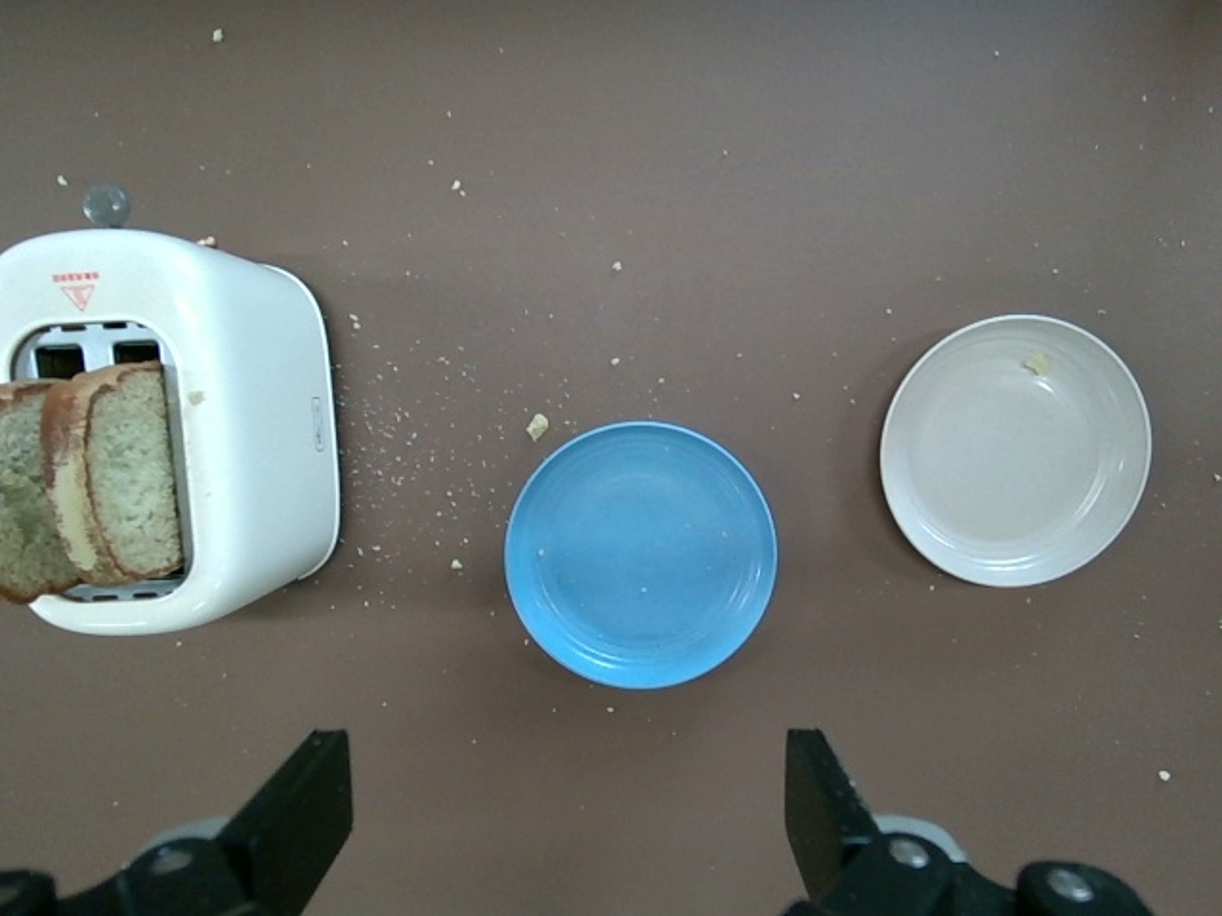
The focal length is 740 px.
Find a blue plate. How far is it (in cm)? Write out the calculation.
Pixel: (642, 535)
Edges: (506, 555), (776, 555)
Apparent size = 776 − 506 = 270 px
Physical size ≈ 19.7 cm
Distance from the camera = focal length × physical size ÷ apparent size = 740 × 19.7 ÷ 270 = 54.0 cm
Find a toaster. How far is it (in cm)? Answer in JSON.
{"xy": [90, 296], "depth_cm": 38.6}
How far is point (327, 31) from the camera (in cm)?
52.7
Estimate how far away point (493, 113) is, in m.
0.532
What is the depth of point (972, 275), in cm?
54.0
